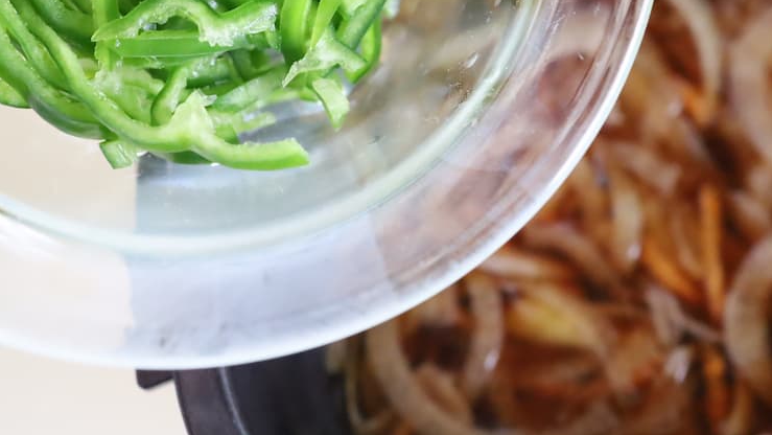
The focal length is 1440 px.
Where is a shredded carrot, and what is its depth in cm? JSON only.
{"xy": [711, 249], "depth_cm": 31.7}
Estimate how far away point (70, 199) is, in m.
0.253
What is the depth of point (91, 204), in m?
0.253
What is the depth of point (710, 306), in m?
0.314
